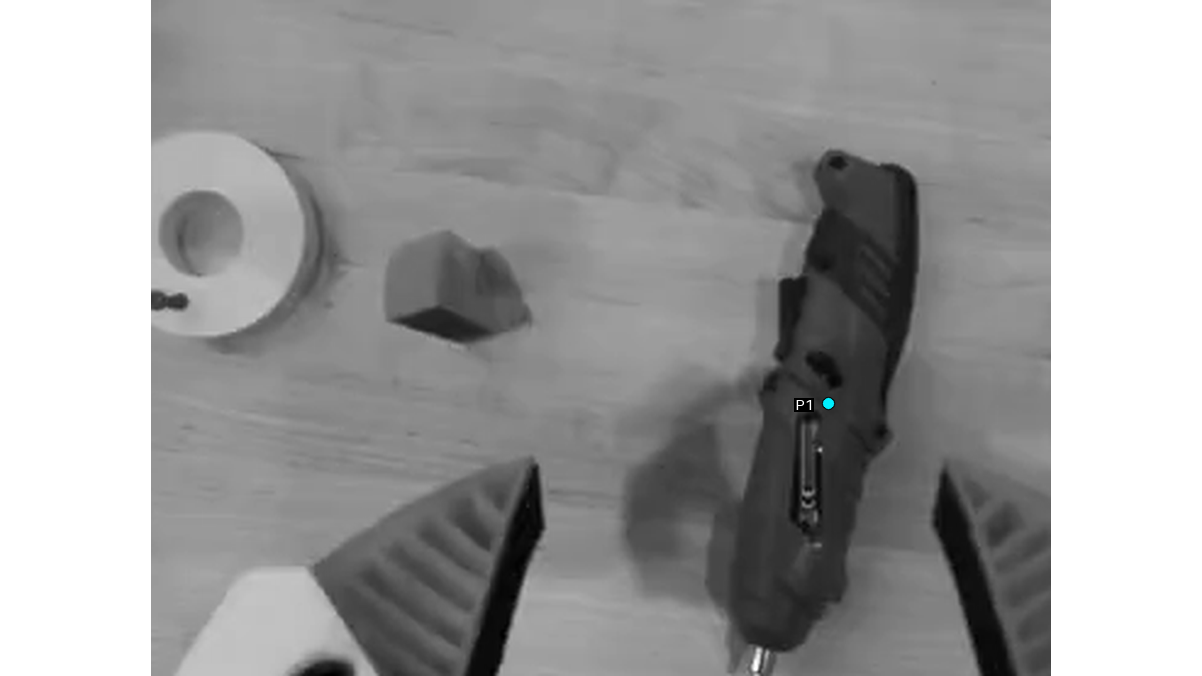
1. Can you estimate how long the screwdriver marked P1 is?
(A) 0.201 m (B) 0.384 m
A
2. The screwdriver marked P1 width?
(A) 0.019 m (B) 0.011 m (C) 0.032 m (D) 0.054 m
D
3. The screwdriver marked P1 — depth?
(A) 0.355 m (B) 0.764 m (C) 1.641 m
A
